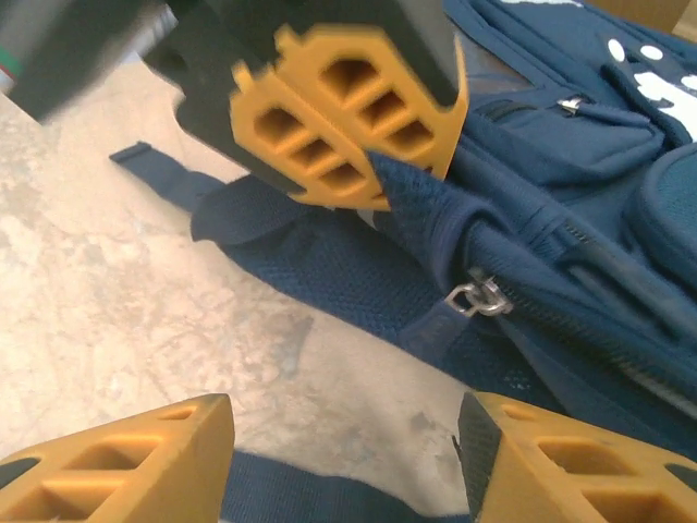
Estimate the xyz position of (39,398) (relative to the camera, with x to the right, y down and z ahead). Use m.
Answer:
(-0.131, 0.060, 0.182)

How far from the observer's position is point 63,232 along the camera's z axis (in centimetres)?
24.6

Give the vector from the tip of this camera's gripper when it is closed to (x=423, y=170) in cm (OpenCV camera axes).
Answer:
(1.7, -5.4, 0.6)

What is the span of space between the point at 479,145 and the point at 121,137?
0.269m

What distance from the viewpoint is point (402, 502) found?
163 mm

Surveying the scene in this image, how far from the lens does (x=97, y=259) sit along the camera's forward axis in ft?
0.768

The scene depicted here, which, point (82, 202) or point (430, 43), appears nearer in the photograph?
point (430, 43)

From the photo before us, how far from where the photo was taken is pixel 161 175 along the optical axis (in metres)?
0.278

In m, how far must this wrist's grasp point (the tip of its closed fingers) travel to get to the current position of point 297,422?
0.097

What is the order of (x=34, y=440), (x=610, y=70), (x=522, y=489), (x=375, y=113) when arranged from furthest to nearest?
(x=610, y=70) → (x=34, y=440) → (x=375, y=113) → (x=522, y=489)

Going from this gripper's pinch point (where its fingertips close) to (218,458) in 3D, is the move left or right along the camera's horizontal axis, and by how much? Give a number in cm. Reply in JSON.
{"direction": "left", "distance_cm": 2.6}

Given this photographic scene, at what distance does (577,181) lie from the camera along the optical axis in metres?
0.157

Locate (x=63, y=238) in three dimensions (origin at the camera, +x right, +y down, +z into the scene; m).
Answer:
(-0.161, -0.012, 0.243)

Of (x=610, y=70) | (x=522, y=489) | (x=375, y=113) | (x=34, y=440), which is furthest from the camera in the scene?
(x=610, y=70)

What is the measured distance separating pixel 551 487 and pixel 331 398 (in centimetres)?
13.9

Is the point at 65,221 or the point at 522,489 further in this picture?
the point at 65,221

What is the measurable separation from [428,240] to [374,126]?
28 mm

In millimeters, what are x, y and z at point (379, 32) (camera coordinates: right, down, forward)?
(6, -39, 74)

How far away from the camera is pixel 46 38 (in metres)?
0.073

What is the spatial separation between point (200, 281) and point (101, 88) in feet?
0.768

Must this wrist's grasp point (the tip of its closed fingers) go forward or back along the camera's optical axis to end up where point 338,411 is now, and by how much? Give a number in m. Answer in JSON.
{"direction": "forward", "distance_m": 0.092}

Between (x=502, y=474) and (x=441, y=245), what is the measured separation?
0.155 ft

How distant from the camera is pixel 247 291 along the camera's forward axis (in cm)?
22.5

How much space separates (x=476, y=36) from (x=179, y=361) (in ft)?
0.811

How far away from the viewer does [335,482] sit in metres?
0.166

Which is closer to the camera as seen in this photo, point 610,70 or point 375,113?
point 375,113

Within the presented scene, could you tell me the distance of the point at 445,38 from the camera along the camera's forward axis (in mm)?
83
